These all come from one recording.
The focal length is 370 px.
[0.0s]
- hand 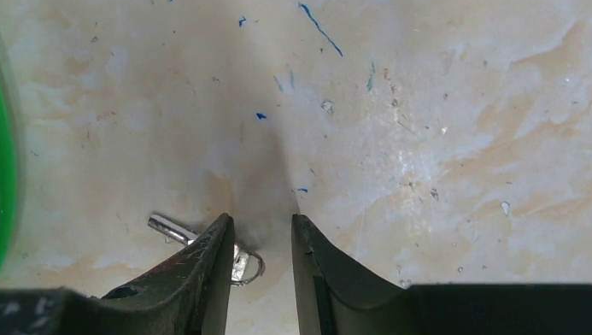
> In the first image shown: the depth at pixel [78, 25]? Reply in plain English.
Somewhere near 134 millimetres.
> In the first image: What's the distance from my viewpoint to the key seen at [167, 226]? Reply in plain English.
153 millimetres.
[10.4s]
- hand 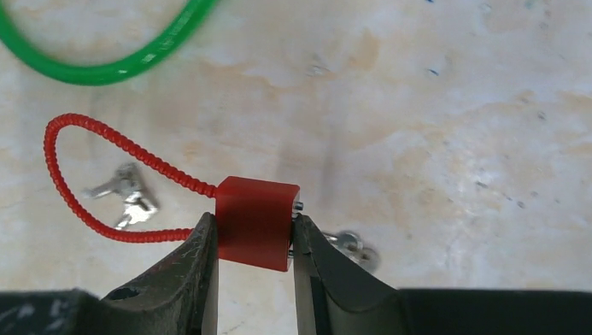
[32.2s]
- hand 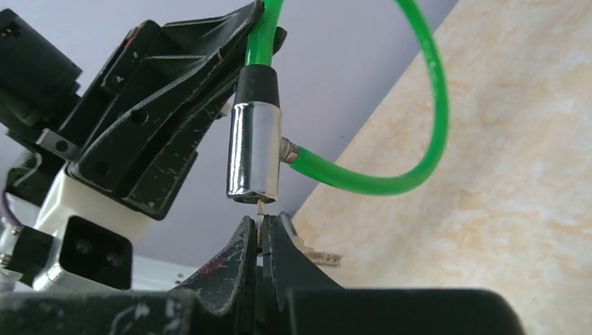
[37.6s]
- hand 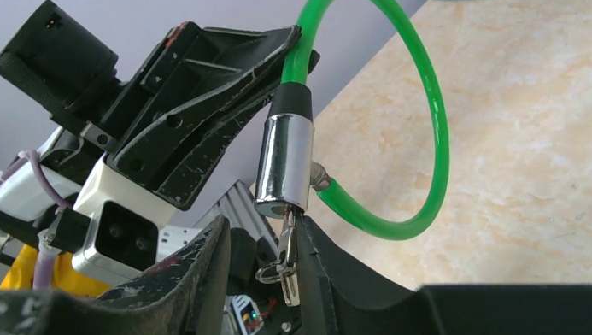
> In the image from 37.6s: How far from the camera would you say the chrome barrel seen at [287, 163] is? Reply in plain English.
Approximately 145 millimetres.
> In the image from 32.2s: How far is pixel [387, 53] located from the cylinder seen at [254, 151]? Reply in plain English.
Around 677 millimetres.
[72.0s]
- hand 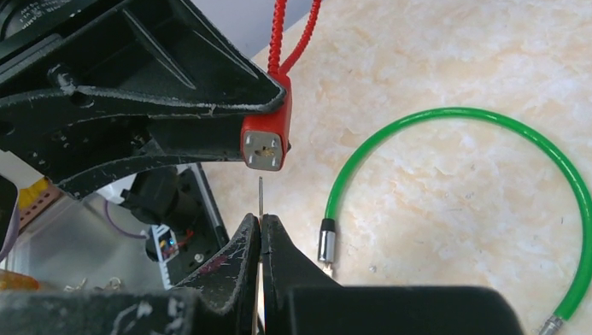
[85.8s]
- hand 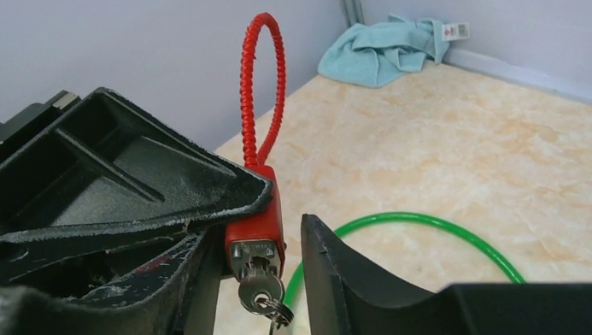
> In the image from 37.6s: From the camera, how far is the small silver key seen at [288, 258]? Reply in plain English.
Looks like 136 millimetres.
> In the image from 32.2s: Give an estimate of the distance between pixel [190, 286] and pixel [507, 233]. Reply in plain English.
Roughly 400 millimetres.
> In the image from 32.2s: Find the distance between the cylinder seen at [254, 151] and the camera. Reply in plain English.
It's about 141 millimetres away.
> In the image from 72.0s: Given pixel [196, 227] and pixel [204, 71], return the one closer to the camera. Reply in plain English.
That would be pixel [204, 71].
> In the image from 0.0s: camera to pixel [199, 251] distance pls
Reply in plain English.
Its depth is about 100 millimetres.
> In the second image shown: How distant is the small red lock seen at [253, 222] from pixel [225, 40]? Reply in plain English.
approx 113 millimetres
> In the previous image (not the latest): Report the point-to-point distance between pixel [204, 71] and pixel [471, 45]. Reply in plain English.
About 514 millimetres apart.
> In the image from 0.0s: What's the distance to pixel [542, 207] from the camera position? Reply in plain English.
It's roughly 156 millimetres from the lens.
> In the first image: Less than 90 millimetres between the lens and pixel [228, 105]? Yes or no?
no
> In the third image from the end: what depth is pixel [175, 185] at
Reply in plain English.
217 millimetres.
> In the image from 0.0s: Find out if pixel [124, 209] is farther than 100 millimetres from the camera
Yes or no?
yes
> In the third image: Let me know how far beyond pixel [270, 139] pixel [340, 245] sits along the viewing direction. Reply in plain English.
About 465 millimetres.
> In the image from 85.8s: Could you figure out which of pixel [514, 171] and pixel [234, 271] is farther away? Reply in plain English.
Pixel [514, 171] is further away.
